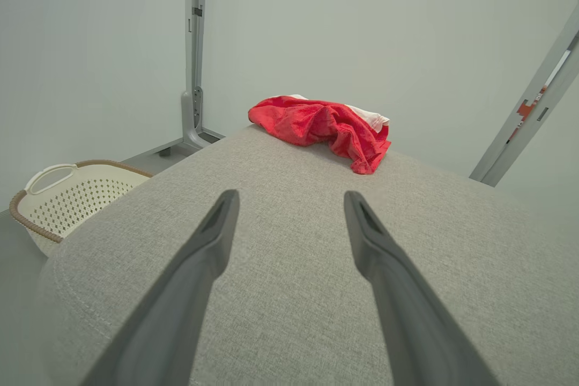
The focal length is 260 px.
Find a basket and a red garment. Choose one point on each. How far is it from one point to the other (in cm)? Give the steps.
Basket: at (51, 209), depth ≈ 58.9 cm
Red garment: at (306, 122), depth ≈ 41.3 cm
Offset in the image plane ≈ 60.4 cm
Depth offset = 58.9 − 41.3 = 17.6 cm
Total distance = √(offset in the image plane² + depth offset²) = √(60.4² + 17.6²) = 62.9 cm
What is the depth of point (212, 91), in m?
0.992
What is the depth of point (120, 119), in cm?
71.4
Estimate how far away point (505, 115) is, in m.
0.653
